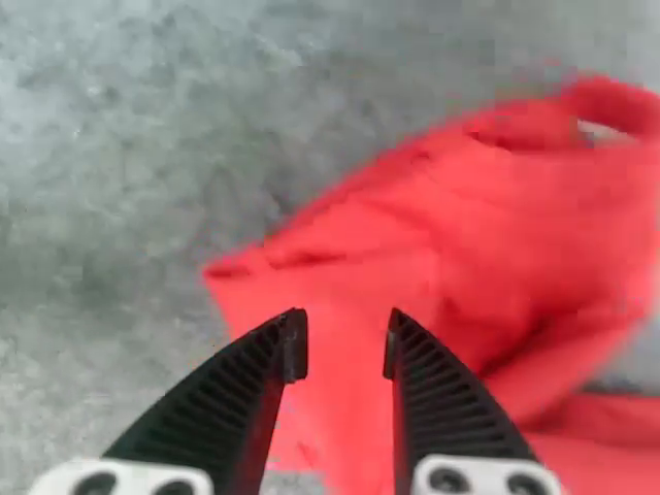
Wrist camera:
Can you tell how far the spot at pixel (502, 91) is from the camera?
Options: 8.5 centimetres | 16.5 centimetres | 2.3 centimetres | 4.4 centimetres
16.5 centimetres
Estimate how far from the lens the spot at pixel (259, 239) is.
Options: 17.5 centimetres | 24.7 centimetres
17.5 centimetres
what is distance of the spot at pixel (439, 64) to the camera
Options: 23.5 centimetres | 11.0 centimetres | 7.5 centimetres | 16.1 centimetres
16.1 centimetres
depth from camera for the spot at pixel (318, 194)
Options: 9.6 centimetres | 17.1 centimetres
17.1 centimetres
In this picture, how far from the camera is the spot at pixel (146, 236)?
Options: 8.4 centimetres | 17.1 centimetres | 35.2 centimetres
17.1 centimetres
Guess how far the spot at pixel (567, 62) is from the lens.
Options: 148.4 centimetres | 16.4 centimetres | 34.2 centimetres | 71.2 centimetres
16.4 centimetres
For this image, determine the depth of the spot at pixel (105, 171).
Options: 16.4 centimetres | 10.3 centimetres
16.4 centimetres
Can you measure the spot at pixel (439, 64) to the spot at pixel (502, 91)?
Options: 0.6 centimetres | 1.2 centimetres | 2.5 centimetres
2.5 centimetres
